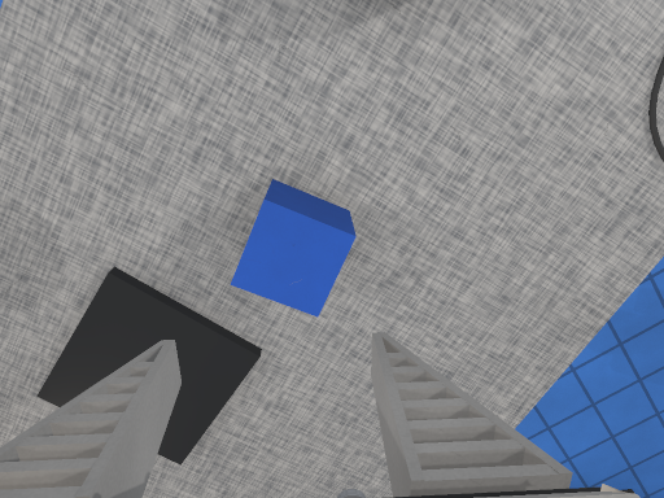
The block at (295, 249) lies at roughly 230 millimeters from the camera.
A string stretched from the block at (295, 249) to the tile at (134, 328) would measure 124 millimeters.
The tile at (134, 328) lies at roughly 284 millimeters from the camera.
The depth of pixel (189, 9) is 235 millimeters.
